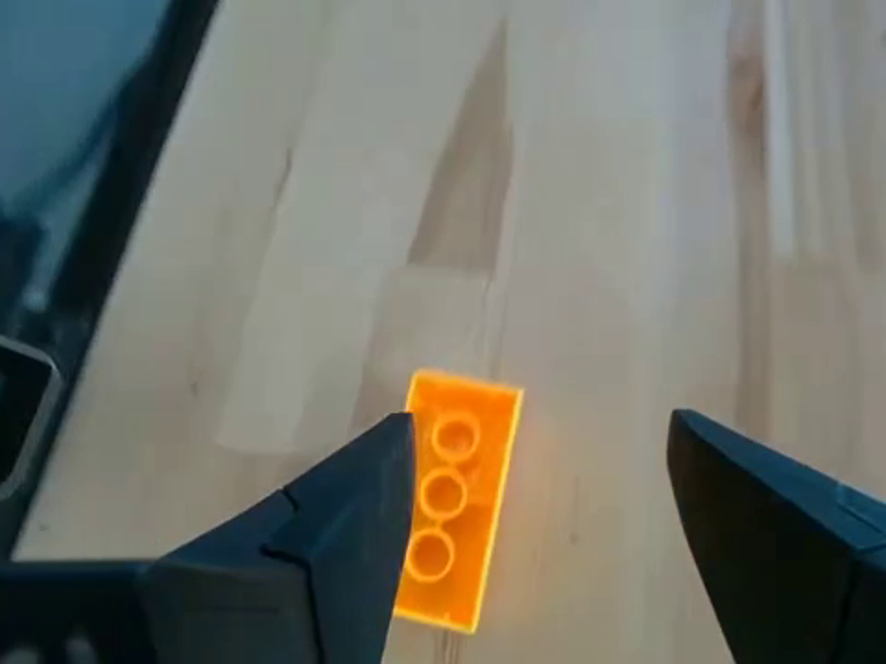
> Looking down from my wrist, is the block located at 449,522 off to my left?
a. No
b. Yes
b.
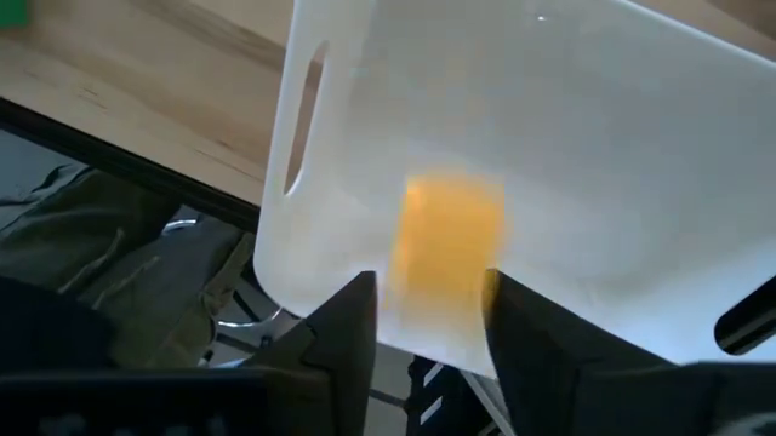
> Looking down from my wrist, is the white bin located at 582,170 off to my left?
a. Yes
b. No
b.
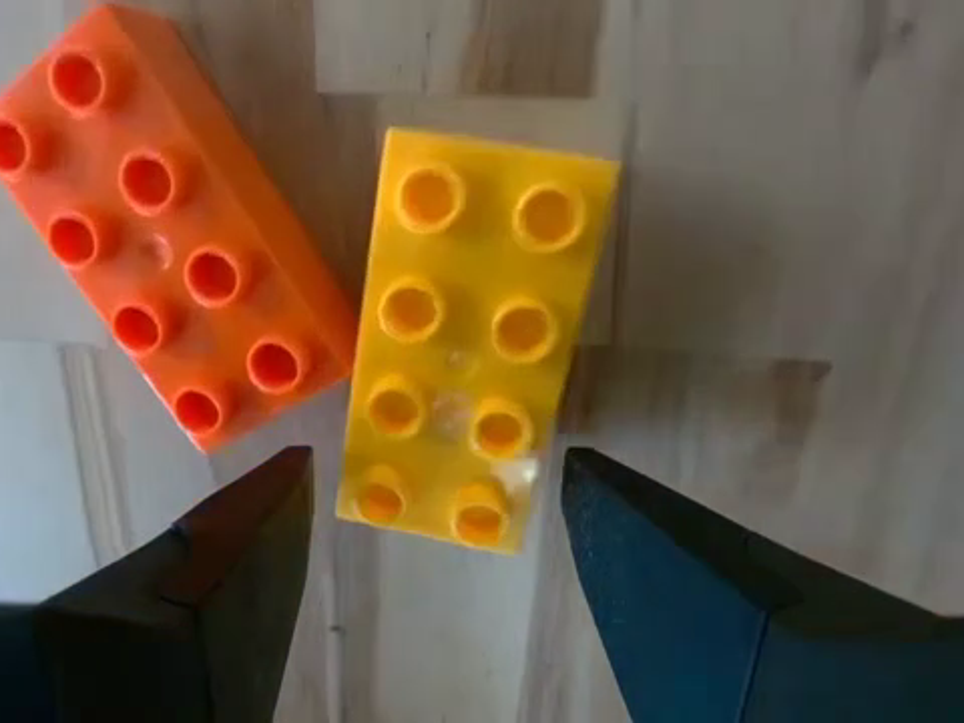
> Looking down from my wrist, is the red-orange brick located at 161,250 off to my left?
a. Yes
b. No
a.
